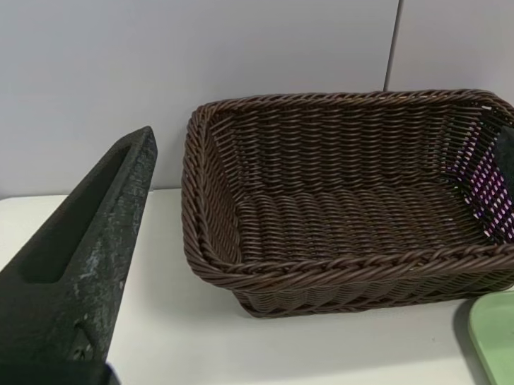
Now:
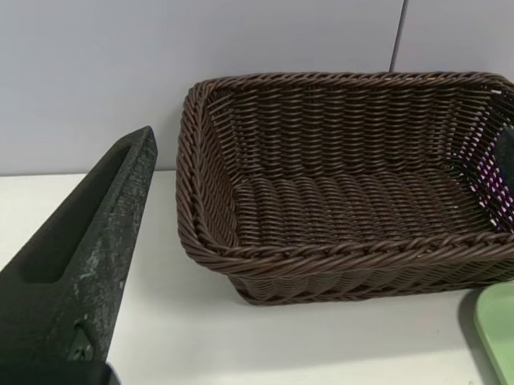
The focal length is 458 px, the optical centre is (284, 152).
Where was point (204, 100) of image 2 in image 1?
[207, 122]
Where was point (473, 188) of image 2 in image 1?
[467, 200]
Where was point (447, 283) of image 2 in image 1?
[442, 294]
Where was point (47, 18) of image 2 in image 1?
[57, 49]
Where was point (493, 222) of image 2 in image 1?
[486, 233]
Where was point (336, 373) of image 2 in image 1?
[337, 382]
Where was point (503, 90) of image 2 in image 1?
[492, 106]
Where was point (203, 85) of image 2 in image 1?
[206, 107]
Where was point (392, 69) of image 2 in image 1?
[386, 88]
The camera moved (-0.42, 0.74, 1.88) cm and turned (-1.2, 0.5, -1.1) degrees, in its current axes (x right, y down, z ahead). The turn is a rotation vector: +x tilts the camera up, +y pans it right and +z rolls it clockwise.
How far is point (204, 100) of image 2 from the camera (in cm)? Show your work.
In image 1: (207, 122)
Lens distortion: small
Without the rotation = (207, 122) rotated by (1.2, -0.5, 1.1) degrees = (203, 111)
Shift in y = 111 - 100 = 11 px
Pixels from centre = 111 - 152 = -41 px
Depth = (focal length × move down - pixels from centre × move ahead) / shift = (458 × 0.74 - (-41) × 1.88) / 11 = (338.92 - (-77.08)) / 11 = 416 / 11 = 37.8 cm
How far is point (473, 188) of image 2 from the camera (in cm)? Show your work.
In image 1: (467, 200)
Lens distortion: small
Without the rotation = (467, 200) rotated by (1.2, -0.5, 1.1) degrees = (461, 194)
Shift in x = 461 - 473 = -12 px
Pixels from centre = 461 - 284 = 177 px
Depth = (focal length × move right - pixels from centre × move ahead) / shift = (458 × (-0.42) - 177 × 1.88) / (-12) = (-192.36 - 332.76) / (-12) = -525.12 / (-12) = 43.8 cm
